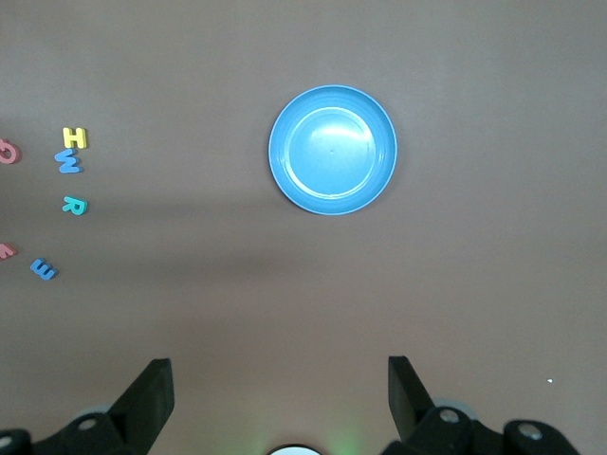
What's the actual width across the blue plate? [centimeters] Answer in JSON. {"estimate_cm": 19.8}
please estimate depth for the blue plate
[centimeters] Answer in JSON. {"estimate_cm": 58.0}
